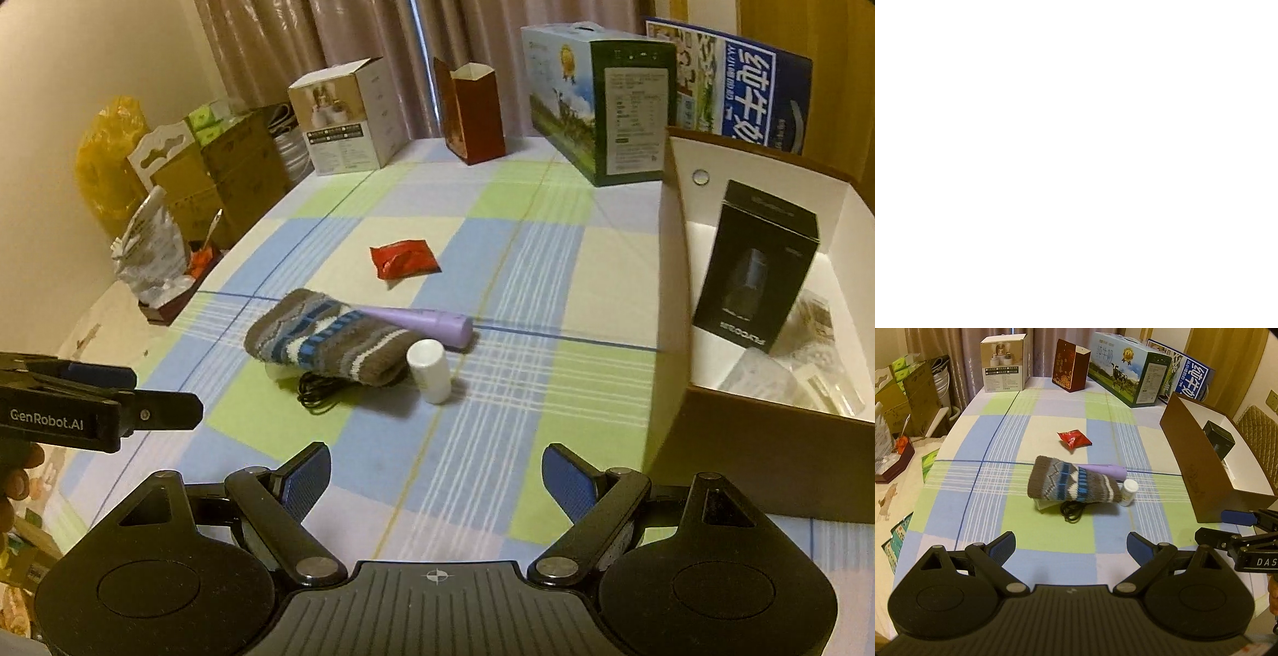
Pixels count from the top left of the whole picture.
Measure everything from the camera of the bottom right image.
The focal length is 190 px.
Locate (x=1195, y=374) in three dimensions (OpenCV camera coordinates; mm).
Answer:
(410, -381, 439)

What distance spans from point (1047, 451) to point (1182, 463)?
31.3cm

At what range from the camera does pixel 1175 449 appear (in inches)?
16.69

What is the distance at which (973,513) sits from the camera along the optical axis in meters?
0.282

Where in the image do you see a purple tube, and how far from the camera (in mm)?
[1105, 472], 338 mm

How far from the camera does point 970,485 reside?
313 millimetres

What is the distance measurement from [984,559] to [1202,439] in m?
0.410

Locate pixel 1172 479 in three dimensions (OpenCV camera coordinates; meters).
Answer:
(0.224, -0.021, 0.380)

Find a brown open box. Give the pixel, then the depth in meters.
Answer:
[1200,469], 0.320 meters

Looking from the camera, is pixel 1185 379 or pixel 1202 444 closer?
pixel 1202 444

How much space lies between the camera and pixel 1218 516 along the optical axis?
0.963ft

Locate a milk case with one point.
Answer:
(1129, 371)

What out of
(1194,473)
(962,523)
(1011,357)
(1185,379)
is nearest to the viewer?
(962,523)

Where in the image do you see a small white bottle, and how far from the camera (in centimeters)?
(1129, 492), 29.3 centimeters

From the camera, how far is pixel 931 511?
0.268 meters

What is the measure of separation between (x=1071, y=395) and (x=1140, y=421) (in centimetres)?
22.5

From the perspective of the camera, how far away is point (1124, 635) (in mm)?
39

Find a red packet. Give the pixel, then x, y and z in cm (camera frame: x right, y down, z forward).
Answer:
(1075, 439), at (0.7, -10.2, 38.0)

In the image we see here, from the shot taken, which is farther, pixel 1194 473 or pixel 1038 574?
pixel 1194 473

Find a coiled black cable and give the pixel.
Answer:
(1073, 513)

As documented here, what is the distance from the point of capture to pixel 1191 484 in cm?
35.2

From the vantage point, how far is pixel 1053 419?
17.76 inches

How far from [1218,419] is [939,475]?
0.798m
